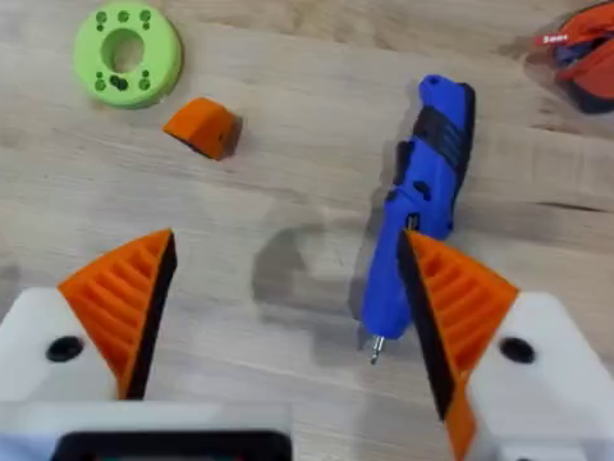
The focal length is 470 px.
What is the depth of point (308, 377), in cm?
39.2
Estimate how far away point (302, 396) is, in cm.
39.3
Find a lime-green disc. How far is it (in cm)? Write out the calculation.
Pixel: (124, 21)
Endpoints: (74, 55), (181, 55)
Apparent span = 181 − 74 = 107 px
Physical span ≈ 9.0 cm
Distance = focal length × physical span ÷ apparent span = 470 × 9.0 ÷ 107 = 39.5 cm
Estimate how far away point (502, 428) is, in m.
0.102
